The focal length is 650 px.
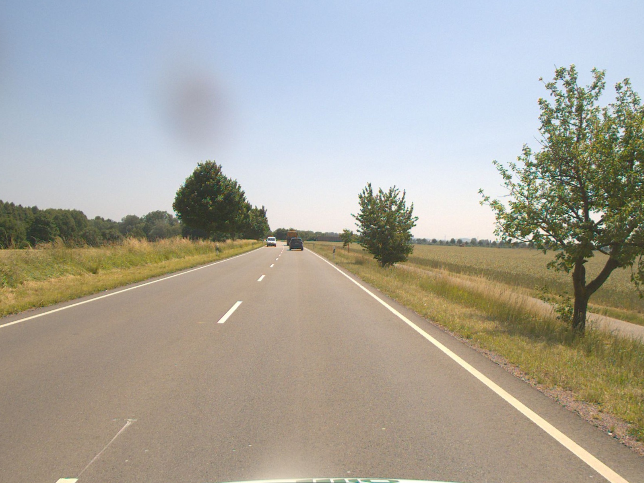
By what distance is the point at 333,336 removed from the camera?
34.4ft

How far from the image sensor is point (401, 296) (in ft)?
60.5

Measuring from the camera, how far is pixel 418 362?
27.5ft

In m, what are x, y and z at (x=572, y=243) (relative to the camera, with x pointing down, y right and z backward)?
(0.05, 5.22, -13.64)

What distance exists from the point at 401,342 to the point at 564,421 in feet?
14.5

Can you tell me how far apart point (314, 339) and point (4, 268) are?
37.2 feet

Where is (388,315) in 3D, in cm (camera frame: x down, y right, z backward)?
(147, 138, -1349)

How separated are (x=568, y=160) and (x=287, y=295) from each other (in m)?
8.52

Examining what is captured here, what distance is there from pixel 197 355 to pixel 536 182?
10.2m

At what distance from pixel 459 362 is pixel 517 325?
4.84m

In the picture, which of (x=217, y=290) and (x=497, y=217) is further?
(x=217, y=290)

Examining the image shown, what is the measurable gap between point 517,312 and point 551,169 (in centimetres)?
355

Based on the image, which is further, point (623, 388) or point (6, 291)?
point (6, 291)

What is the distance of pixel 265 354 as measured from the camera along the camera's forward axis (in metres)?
8.87

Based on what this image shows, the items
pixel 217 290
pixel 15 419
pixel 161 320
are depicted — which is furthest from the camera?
pixel 217 290

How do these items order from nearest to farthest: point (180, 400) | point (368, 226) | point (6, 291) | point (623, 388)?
point (180, 400) < point (623, 388) < point (6, 291) < point (368, 226)

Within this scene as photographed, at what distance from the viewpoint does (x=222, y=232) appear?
64357 mm

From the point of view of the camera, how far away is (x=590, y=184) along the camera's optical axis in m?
13.0

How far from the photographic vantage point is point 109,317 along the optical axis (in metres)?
12.5

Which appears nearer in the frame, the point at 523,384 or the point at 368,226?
the point at 523,384

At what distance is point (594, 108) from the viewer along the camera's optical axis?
43.1ft

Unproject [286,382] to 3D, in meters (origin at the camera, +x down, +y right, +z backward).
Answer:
(1.47, -0.39, -7.14)

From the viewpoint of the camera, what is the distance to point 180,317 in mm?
12885
